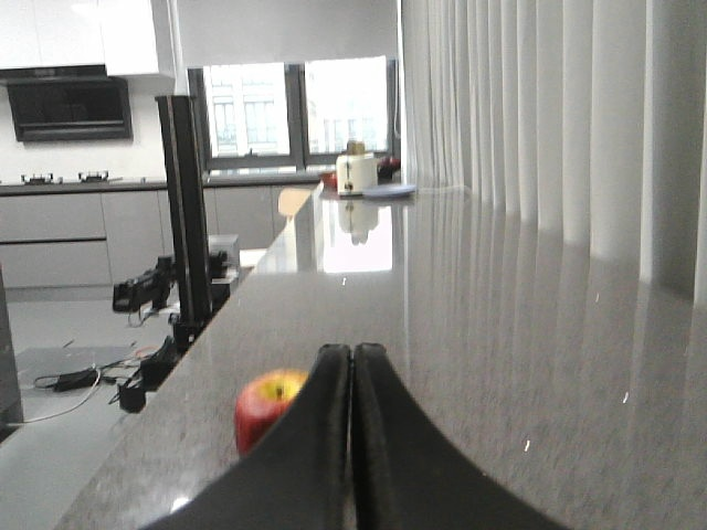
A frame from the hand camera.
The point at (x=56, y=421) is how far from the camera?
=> 2.254 m.
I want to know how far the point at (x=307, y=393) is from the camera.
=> 0.100 m.
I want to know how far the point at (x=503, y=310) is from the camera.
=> 0.738 m.
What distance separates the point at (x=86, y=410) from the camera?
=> 2.341 m.
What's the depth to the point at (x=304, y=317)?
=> 0.759 m.
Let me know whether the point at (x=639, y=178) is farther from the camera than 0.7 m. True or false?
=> True.
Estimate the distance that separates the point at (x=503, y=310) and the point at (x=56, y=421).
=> 2.177 m.
